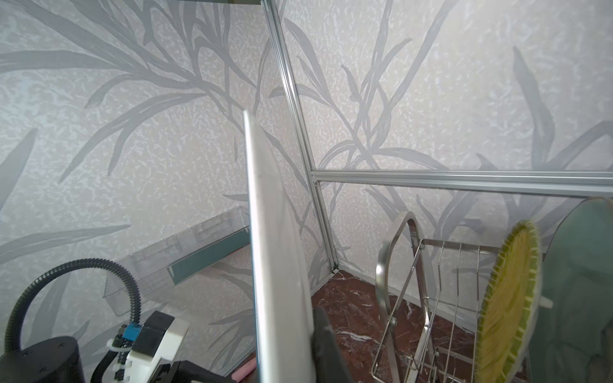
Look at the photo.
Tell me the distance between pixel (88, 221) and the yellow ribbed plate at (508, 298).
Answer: It's about 76.9 centimeters.
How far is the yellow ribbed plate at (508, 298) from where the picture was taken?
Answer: About 25.9 centimeters from the camera.
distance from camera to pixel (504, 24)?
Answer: That's 35.0 centimeters.
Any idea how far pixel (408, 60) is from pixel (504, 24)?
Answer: That's roughly 15.5 centimeters.
